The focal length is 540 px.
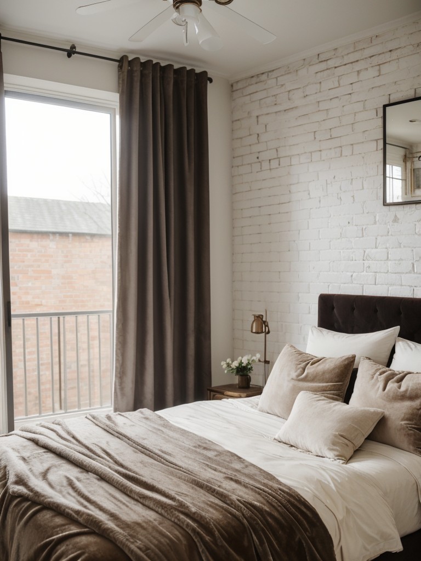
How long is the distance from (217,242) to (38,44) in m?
2.03

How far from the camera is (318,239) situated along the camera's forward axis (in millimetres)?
4008

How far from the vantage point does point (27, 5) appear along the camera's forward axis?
3.30m

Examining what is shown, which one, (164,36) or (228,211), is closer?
(164,36)

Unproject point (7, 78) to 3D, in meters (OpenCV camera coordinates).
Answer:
(-1.40, -1.39, 3.75)

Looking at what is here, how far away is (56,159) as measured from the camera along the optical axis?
4203mm

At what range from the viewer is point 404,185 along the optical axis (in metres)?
3.44

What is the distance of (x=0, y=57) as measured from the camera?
140 inches

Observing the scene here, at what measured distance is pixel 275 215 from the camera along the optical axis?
436cm

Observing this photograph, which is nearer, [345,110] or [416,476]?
[416,476]

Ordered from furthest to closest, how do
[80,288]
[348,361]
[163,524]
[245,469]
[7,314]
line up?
[80,288] > [7,314] > [348,361] > [245,469] > [163,524]

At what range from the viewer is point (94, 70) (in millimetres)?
3998

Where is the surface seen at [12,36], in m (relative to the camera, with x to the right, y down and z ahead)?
(-1.33, -1.64, 3.67)

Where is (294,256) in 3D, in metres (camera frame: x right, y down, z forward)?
(0.64, -0.18, 4.20)

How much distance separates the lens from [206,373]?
14.6ft

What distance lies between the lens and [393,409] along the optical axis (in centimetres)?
259

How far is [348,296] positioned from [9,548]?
8.13 feet

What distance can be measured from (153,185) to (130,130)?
1.45 feet

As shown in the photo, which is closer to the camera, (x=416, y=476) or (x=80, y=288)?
(x=416, y=476)

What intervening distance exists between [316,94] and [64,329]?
2.79 m

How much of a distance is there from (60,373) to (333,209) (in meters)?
2.68

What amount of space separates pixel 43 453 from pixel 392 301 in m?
2.18

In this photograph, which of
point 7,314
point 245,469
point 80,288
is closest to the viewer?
point 245,469
